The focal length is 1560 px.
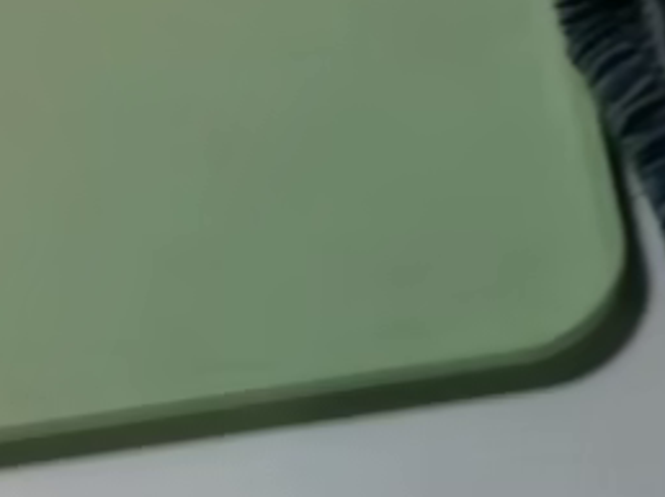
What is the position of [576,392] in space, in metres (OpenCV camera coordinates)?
(0.053, 0.031, 0.337)

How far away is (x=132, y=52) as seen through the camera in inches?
16.13

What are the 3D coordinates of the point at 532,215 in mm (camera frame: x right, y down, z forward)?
(46, -8, 358)

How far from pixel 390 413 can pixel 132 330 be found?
61mm

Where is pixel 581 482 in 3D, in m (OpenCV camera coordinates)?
(0.052, 0.049, 0.324)

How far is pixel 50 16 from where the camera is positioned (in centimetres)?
42.1

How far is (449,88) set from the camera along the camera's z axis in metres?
0.383

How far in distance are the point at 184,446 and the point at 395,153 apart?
0.086m

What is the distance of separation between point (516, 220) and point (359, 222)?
3.6 cm

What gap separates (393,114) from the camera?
0.382m

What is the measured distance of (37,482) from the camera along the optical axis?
1.139 feet

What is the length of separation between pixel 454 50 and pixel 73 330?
11.5 cm

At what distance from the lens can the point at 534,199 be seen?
14.19 inches

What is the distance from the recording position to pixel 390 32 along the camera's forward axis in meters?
0.397

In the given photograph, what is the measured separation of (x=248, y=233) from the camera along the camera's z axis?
368mm

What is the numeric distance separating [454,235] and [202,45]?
92mm

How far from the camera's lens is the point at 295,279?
35.7cm
